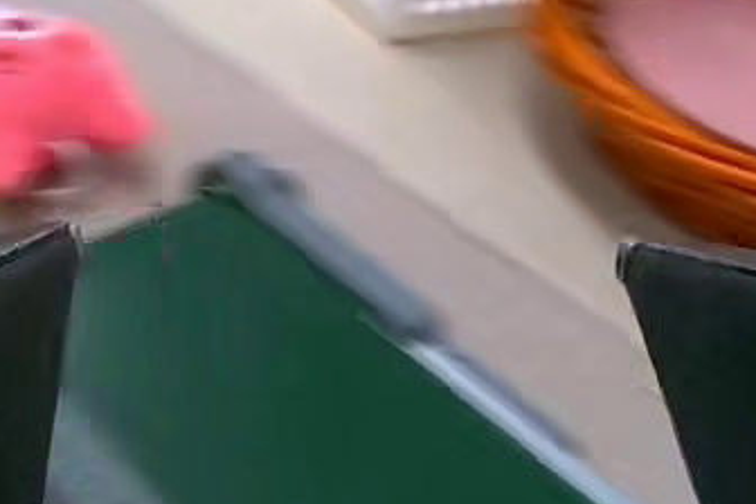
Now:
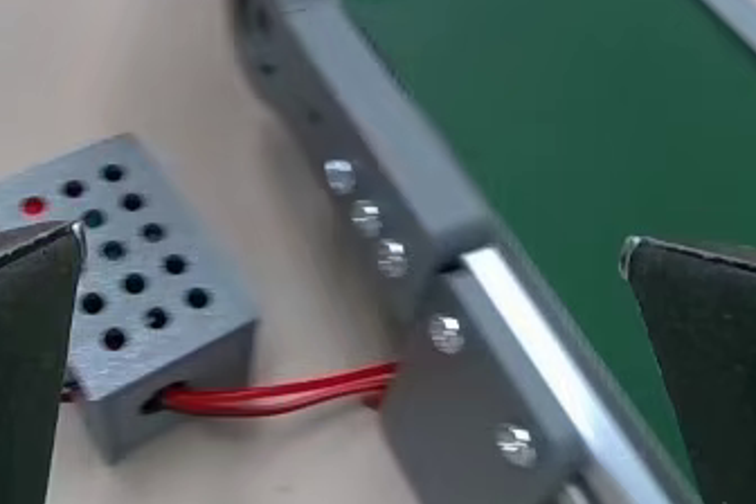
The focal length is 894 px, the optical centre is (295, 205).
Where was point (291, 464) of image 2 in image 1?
out of view
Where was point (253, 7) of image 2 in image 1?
out of view
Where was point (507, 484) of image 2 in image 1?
out of view
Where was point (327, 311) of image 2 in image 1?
out of view
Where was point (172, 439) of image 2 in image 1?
out of view
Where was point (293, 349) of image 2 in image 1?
out of view
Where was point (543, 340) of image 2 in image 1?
out of view
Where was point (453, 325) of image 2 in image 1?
out of view
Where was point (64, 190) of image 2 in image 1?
out of view
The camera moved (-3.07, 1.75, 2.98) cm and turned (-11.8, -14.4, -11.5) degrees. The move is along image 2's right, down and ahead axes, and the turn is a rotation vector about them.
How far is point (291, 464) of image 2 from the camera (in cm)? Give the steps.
In image 1: out of view, so can't triangulate
Estimated depth ≈ 20.1 cm
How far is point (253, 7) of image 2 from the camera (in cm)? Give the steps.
In image 1: out of view, so can't triangulate
Estimated depth ≈ 21.3 cm
